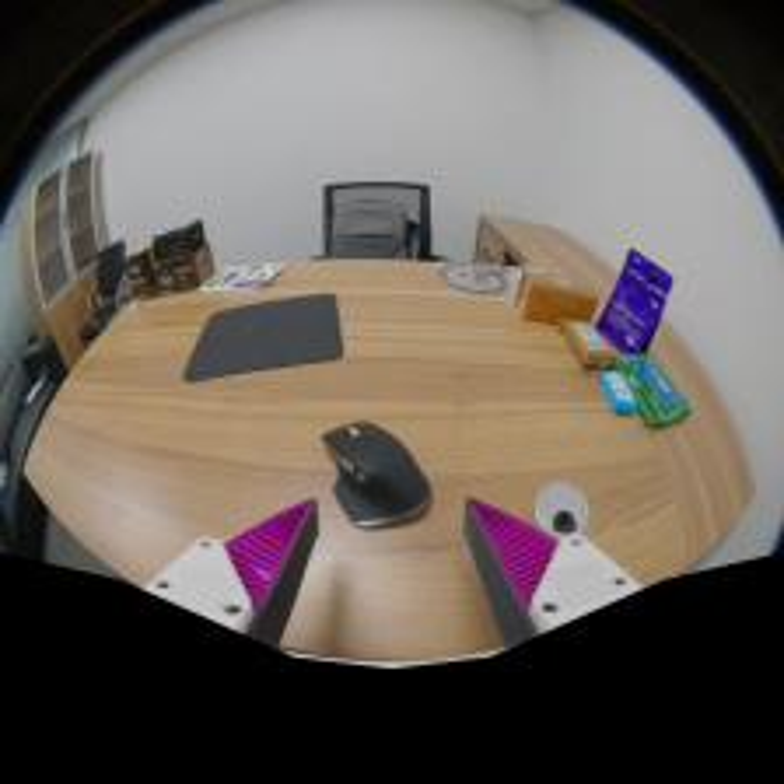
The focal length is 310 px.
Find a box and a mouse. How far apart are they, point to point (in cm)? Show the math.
Box: pixel (544, 299), depth ~ 48.7 cm
Mouse: pixel (379, 484), depth ~ 24.8 cm
Difference across the image ~ 37.4 cm
Depth difference = 48.7 - 24.8 = 23.9 cm
Straight-line distance = sqrt(difference across the image**2 + depth difference**2) = sqrt(37.4**2 + 23.9**2) = 44.4 cm
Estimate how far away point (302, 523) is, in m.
0.131
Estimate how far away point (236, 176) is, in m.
1.327
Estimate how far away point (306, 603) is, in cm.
20.2
